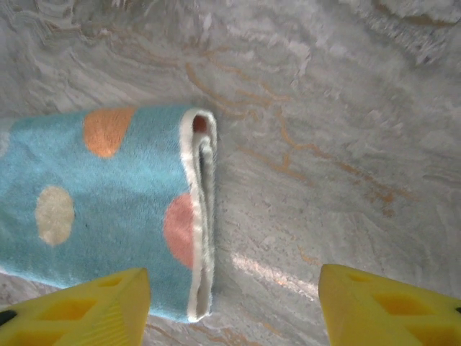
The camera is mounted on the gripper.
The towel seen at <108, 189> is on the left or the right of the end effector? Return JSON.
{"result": "left"}
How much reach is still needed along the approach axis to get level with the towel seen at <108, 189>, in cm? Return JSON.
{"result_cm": 9.1}
